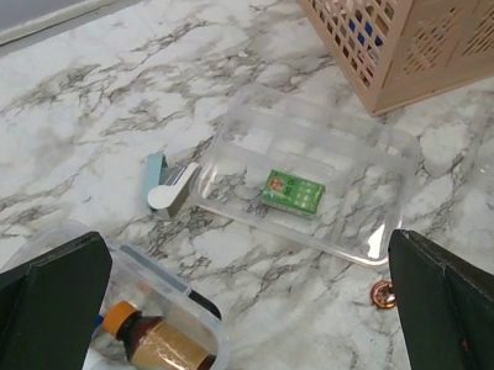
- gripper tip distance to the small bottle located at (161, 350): 27 cm
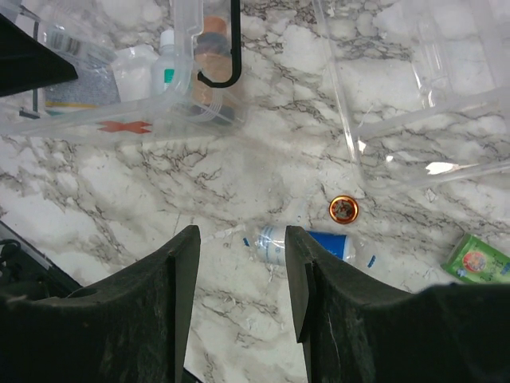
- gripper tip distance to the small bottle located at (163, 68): 23 cm
